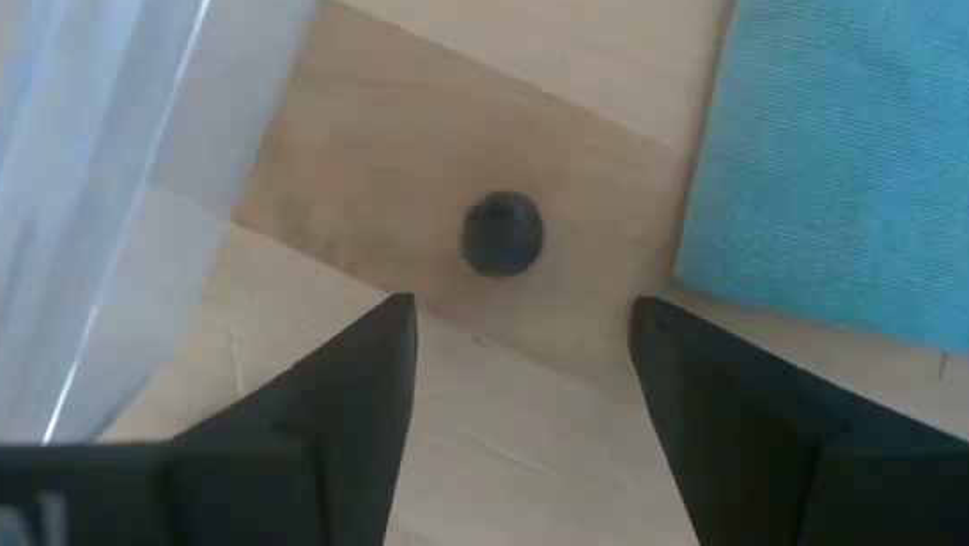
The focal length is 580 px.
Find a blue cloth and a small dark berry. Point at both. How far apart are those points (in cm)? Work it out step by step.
Blue cloth: pixel (884, 105), depth ~ 9.2 cm
Small dark berry: pixel (502, 236), depth ~ 10.2 cm
Gap in the image plane ~ 6.5 cm
Depth gap = 10.2 - 9.2 = 1.0 cm
Straight-line distance = sqrt(gap in the image plane**2 + depth gap**2) = sqrt(6.5**2 + 1.0**2) = 6.6 cm
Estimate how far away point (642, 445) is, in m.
0.106
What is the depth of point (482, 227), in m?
0.102
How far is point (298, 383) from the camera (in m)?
0.068
